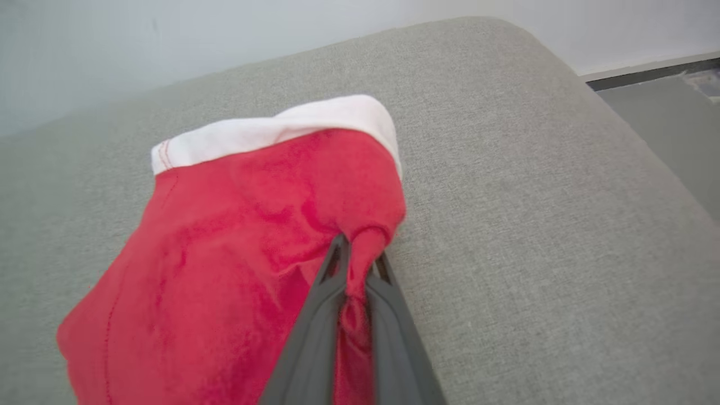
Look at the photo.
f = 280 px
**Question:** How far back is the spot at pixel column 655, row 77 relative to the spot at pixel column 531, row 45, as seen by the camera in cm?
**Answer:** 34.3 cm

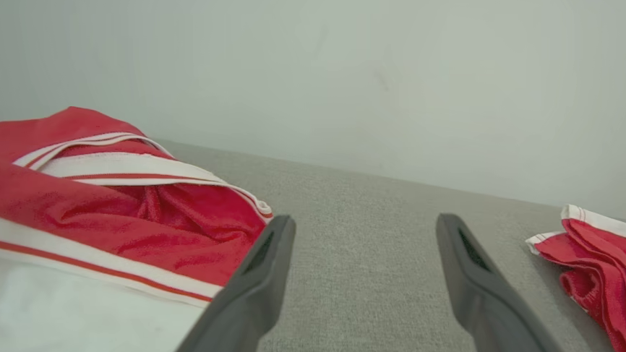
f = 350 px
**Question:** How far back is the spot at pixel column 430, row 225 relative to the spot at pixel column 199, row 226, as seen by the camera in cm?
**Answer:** 8.1 cm

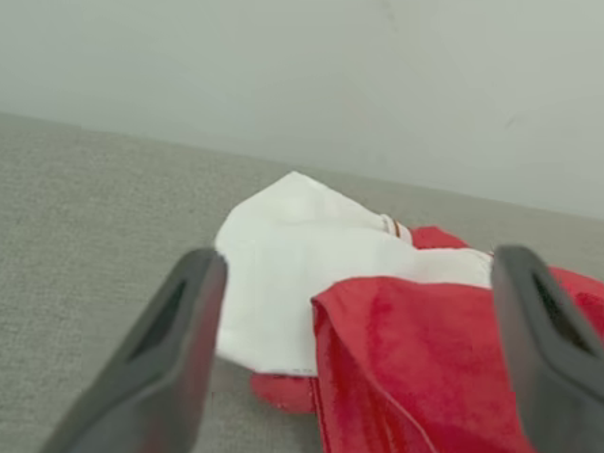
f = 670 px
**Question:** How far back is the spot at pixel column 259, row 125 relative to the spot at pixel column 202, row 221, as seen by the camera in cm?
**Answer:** 29.2 cm

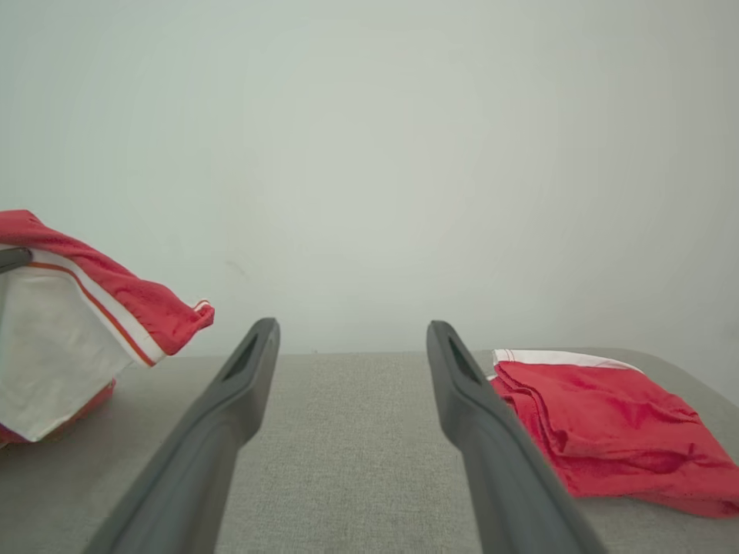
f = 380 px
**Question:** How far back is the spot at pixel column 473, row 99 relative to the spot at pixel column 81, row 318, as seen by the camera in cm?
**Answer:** 34.9 cm

